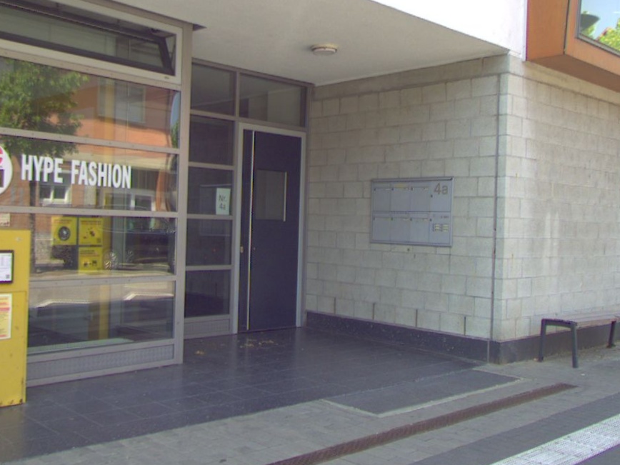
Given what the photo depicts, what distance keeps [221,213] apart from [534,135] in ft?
11.3

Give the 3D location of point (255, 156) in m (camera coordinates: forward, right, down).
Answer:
(8.48, -0.66, -0.87)

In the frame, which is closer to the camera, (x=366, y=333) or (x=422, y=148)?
(x=422, y=148)

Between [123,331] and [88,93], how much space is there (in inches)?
93.6

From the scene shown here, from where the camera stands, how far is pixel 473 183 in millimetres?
7560

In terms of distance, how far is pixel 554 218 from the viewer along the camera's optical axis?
8.00 meters

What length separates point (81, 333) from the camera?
7.14m

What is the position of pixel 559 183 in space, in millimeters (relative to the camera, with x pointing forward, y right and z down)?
(8039, 2686, -521)

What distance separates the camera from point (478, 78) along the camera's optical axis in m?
7.51

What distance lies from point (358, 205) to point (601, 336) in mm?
3327

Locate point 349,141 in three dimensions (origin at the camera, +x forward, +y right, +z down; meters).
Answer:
(8.68, 0.47, -1.06)

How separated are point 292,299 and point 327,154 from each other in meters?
1.80

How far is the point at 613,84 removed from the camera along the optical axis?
8.95 metres

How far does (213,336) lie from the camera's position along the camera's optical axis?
26.0 feet

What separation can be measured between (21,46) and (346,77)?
14.6 ft

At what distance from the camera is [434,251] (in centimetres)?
788

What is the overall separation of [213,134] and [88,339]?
4272 millimetres

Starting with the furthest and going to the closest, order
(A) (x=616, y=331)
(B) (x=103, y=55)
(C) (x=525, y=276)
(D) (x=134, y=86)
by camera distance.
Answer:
(A) (x=616, y=331), (C) (x=525, y=276), (D) (x=134, y=86), (B) (x=103, y=55)

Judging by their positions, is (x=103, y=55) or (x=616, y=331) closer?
(x=103, y=55)

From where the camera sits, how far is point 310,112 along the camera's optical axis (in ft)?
29.9

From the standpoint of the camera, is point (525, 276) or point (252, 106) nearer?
point (525, 276)

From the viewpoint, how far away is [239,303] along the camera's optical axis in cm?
829

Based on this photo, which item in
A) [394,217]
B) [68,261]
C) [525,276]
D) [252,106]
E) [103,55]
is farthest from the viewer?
[252,106]
